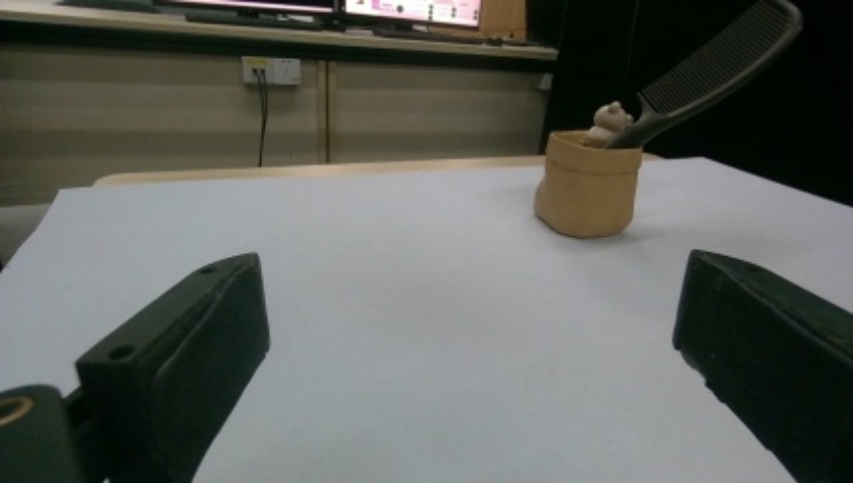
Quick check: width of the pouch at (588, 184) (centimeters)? 7.7 cm
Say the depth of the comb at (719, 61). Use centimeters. 32.2 cm
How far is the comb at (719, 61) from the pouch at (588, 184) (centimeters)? 12.8 cm
